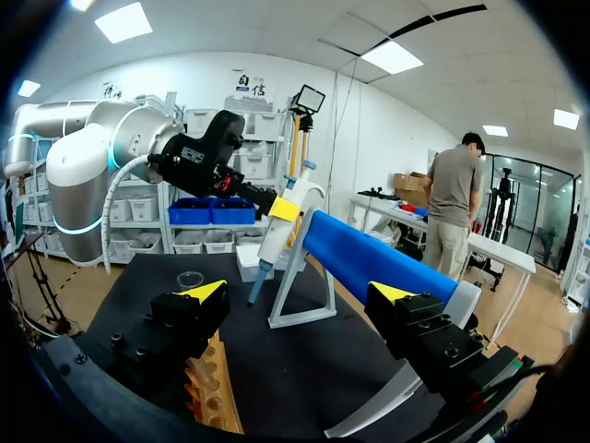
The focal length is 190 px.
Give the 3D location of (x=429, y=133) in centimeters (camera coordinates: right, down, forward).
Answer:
(283.3, -180.2, 326.3)

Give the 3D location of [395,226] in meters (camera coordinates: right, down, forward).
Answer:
(1.595, 0.171, 2.925)

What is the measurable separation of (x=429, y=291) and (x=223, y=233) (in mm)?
2242

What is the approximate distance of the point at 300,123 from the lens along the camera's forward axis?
5.834 feet

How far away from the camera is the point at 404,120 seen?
2.929 metres

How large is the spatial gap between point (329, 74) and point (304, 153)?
56.88 inches

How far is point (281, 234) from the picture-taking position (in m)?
0.258

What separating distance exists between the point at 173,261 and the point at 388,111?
11.672 ft

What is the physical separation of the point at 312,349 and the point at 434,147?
4.697m

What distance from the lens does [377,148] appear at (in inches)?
111.91

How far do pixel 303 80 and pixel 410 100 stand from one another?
206.1cm

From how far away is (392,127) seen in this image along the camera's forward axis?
9.395 feet

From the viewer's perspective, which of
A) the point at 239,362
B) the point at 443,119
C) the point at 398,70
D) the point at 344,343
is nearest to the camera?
the point at 239,362

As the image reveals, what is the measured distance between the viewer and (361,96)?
99.43 inches

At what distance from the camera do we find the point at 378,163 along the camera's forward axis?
2.920 metres

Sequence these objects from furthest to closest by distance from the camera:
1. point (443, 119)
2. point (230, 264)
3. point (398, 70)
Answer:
point (443, 119) → point (398, 70) → point (230, 264)

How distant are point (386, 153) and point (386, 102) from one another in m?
0.934

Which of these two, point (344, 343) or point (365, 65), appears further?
point (365, 65)

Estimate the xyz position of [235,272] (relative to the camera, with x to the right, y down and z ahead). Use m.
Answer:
(-0.206, 0.183, 0.588)

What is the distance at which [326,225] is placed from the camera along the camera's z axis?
0.294 metres

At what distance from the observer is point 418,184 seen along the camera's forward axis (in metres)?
2.861

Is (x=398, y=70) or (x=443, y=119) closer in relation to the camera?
(x=398, y=70)

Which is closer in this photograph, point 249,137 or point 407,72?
point 249,137
